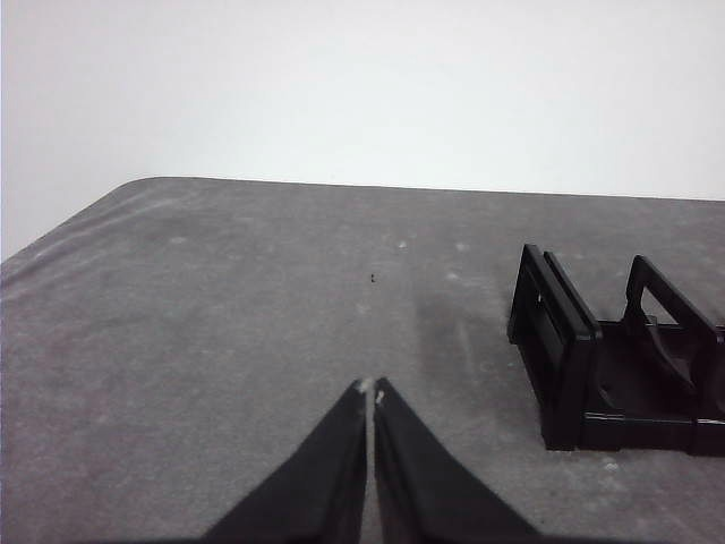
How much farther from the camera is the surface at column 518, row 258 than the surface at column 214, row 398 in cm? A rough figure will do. Around 20 centimeters.
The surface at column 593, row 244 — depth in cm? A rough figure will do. Around 57 centimeters.
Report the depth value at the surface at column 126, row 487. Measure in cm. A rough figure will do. Around 27 centimeters.
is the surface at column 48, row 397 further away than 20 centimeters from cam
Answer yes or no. Yes.
